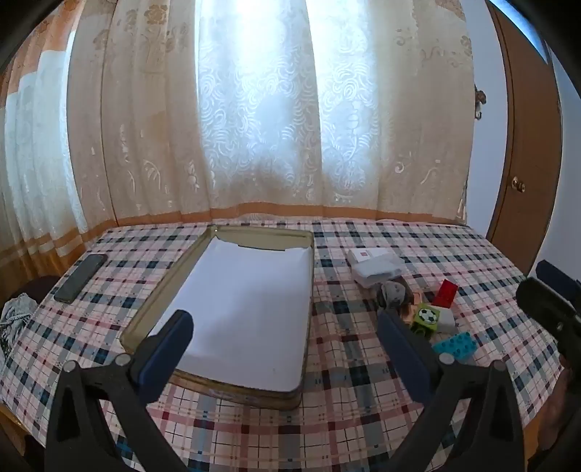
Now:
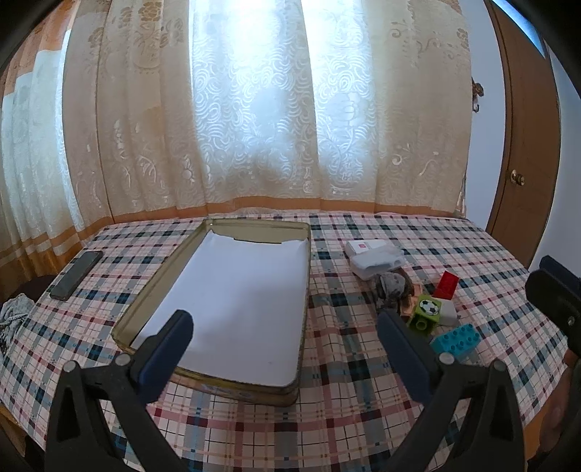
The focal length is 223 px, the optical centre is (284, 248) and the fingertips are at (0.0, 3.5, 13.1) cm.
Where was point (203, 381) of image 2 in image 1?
[210, 386]
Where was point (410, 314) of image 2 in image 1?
[410, 322]
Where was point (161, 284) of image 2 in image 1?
[167, 289]
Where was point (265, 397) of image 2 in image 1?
[269, 401]
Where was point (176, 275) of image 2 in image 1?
[182, 280]
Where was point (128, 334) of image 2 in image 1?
[135, 339]
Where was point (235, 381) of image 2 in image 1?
[242, 387]
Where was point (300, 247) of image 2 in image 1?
[303, 254]
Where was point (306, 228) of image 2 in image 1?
[309, 236]
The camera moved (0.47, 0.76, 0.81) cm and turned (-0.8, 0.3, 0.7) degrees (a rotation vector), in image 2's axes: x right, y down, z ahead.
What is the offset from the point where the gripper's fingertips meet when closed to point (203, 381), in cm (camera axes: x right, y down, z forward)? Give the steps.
Same point in image 1: (210, 386)
Lens distortion: too large to triangulate
Estimated depth ≈ 15.5 cm
Right of the camera ≈ -6.9 cm
Down from the camera ≈ 11.3 cm
Offset = (right, down, depth) - fingertips = (-6.9, 11.3, 15.5) - (0.0, 3.5, 13.1) = (-6.9, 7.8, 2.4) cm
Between the fingers? no
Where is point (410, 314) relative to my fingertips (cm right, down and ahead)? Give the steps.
Same point in image 1: (410, 322)
Lens distortion: too large to triangulate
Estimated depth ≈ 21.7 cm
Right of the camera ≈ 14.5 cm
Down from the camera ≈ 7.6 cm
Offset = (right, down, depth) - fingertips = (14.5, 7.6, 21.7) - (0.0, 3.5, 13.1) = (14.5, 4.1, 8.6) cm
Between the fingers? no
